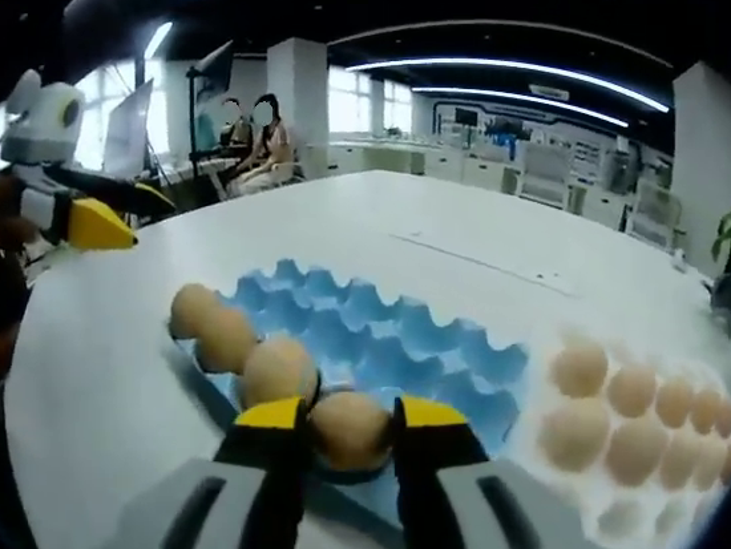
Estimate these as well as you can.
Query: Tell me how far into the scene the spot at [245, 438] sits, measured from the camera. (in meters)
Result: about 0.068 meters
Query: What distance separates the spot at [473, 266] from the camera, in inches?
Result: about 13.8 inches
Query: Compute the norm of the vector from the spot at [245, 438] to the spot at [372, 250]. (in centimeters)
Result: about 32.8 centimeters
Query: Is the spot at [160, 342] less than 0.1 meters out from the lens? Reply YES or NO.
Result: NO
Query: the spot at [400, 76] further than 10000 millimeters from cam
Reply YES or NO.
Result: NO
